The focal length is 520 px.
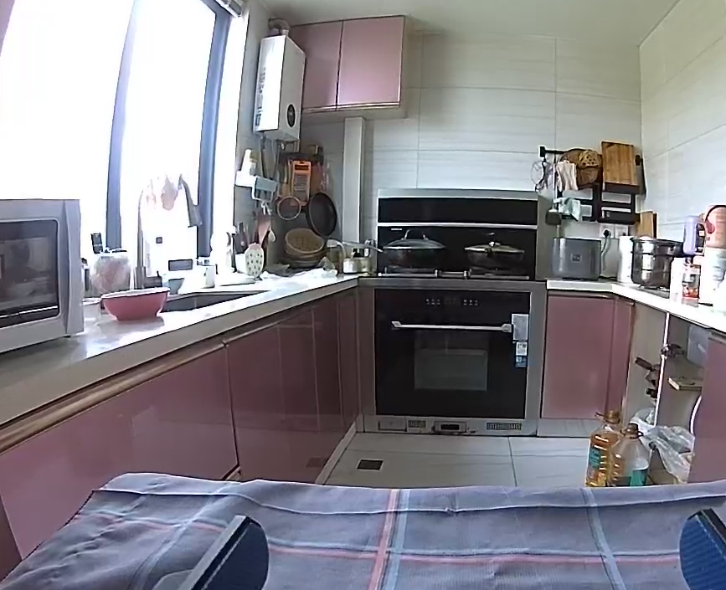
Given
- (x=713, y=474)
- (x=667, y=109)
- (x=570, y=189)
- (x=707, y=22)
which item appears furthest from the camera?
(x=570, y=189)

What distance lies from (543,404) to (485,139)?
1554 millimetres

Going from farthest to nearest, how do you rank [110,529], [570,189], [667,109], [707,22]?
[570,189], [667,109], [707,22], [110,529]

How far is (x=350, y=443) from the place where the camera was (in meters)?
2.43

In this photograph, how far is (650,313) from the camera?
71.75 inches

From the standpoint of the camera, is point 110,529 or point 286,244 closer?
point 110,529

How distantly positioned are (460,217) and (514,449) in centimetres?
129.3

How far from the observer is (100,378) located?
2.382 feet

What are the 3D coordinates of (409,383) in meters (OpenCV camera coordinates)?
(0.226, 0.438, 2.523)

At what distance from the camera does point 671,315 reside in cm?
156.5

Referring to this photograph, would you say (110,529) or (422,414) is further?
(422,414)

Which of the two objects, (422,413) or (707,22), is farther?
(422,413)

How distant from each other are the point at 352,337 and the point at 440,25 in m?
1.88

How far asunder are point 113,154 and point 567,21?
2.37 m

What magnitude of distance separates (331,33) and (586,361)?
229.9 centimetres

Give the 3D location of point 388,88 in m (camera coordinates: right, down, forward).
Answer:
(0.098, -1.143, 2.694)

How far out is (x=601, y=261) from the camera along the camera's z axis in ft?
8.04

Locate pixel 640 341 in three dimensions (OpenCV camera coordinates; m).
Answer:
(1.169, 0.174, 1.960)

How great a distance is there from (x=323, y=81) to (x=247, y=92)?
509 mm

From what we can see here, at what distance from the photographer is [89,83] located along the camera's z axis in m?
1.50

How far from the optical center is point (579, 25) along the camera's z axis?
2.49 metres

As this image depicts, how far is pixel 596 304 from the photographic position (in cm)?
226.9

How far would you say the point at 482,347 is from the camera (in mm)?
2422
